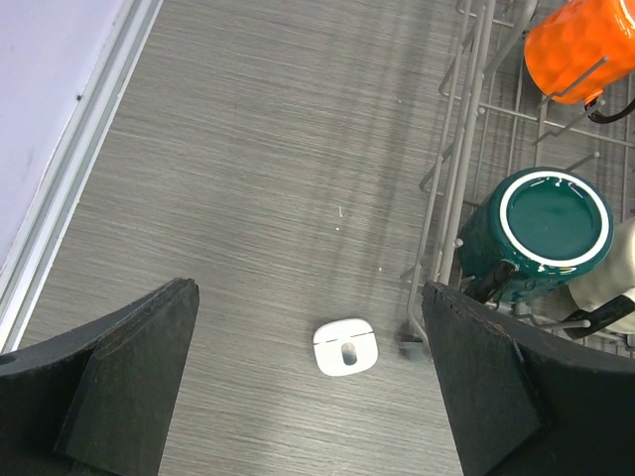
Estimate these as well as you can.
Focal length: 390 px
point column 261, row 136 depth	15.4 in.
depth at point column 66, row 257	13.6 in.
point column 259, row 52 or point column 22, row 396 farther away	Point column 259, row 52.
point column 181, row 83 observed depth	15.8 in.
